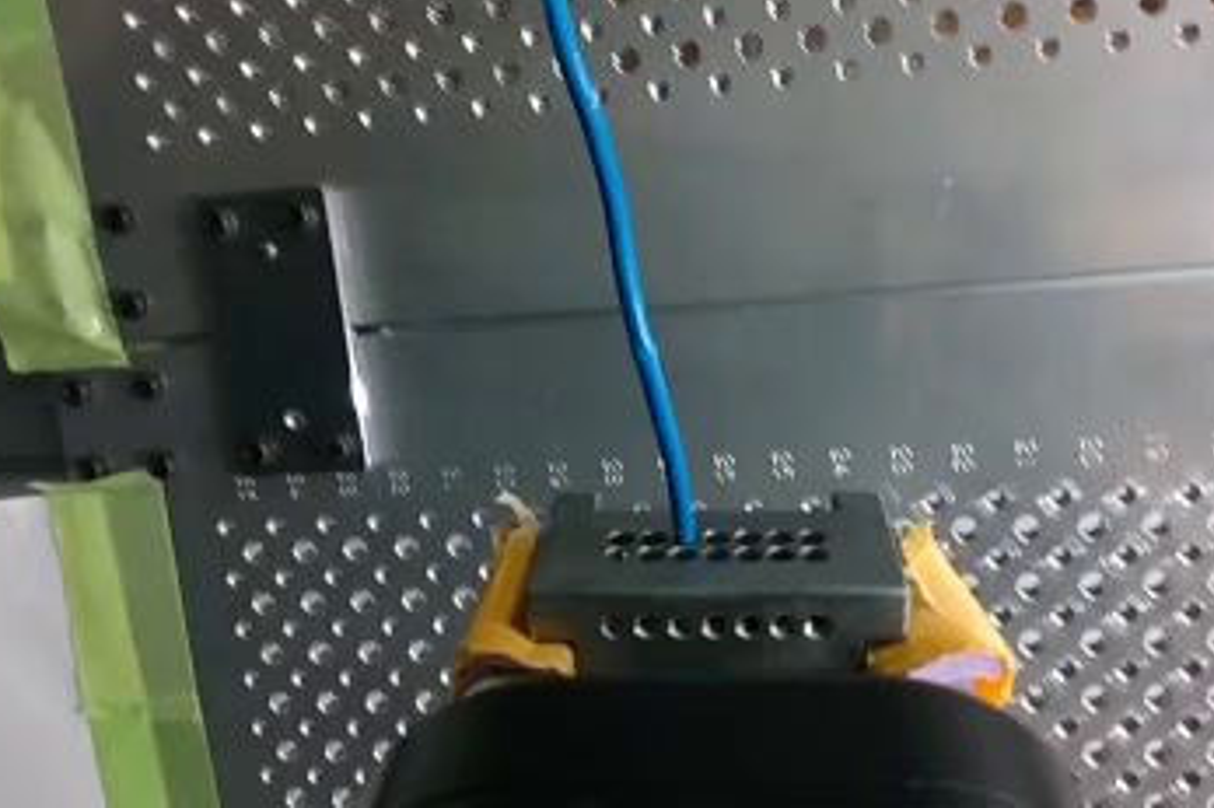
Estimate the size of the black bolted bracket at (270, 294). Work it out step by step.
Real size ~ 9.8 cm
Edge pixels: (252, 193), (302, 468)
Size in the image = sqrt((302 - 252)**2 + (468 - 193)**2) = 280 px
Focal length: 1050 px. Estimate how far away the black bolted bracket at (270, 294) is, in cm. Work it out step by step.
Depth = focal length * real size / size in the image = 1050 * 9.8 / 280 = 36.8 cm
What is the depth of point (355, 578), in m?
0.393
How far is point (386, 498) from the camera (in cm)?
38.5
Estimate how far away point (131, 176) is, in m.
0.375
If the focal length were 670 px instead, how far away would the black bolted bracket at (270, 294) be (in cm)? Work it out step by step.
Depth = focal length * real size / size in the image = 670 * 9.8 / 280 = 23.5 cm
